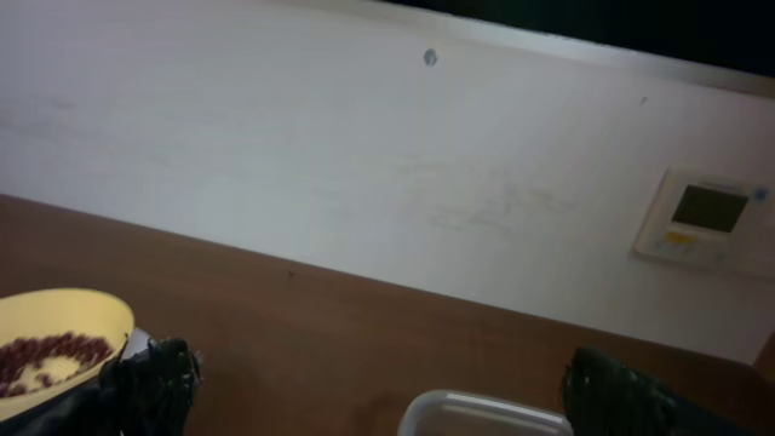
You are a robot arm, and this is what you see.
The distance from the gripper fingertips to the bowl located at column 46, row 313 is what? -> Approximately 36.1 cm
How does the arm need to move the fingertips, in the gripper frame, to reach the container located at column 445, row 412? -> 4.8 cm right; 20.1 cm down; 14.9 cm forward
